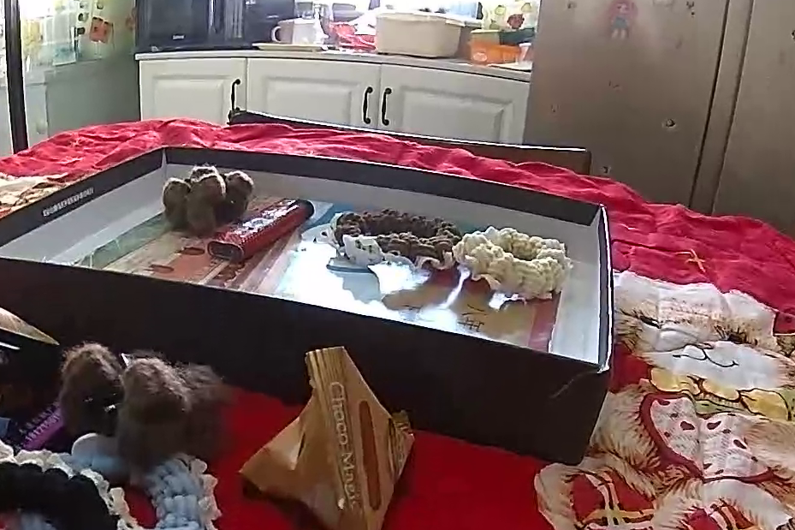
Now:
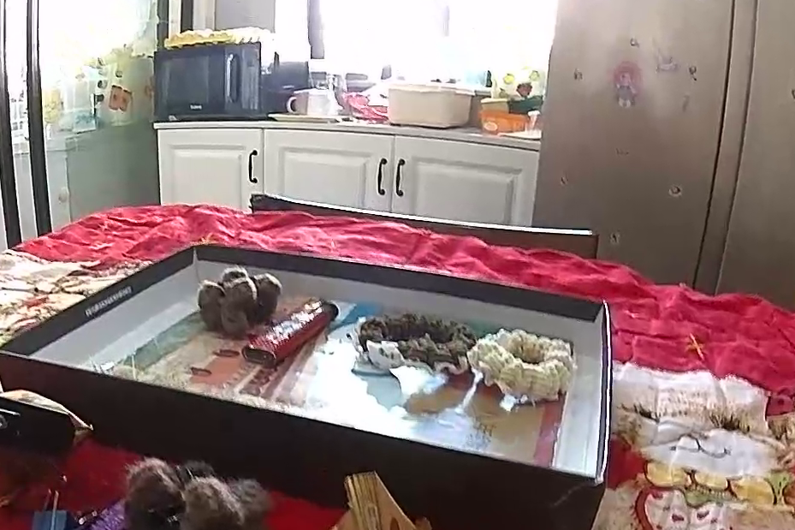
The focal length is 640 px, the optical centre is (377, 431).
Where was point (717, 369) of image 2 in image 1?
[720, 283]
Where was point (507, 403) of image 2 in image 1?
[496, 301]
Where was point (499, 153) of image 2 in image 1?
[488, 84]
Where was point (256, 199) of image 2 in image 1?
[234, 114]
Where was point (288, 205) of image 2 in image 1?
[268, 120]
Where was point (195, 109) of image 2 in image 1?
[177, 39]
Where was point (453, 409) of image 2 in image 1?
[437, 305]
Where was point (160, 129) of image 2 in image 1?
[141, 60]
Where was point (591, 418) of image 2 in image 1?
[588, 319]
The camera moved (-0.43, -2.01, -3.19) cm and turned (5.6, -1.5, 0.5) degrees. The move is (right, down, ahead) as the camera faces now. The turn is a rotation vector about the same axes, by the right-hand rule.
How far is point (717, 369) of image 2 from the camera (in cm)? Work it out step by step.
Same point in image 1: (720, 283)
Lens distortion: too large to triangulate
Estimated depth: about 41.0 cm
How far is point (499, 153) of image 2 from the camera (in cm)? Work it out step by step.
Same point in image 1: (488, 84)
Lens distortion: too large to triangulate
Estimated depth: about 166.1 cm
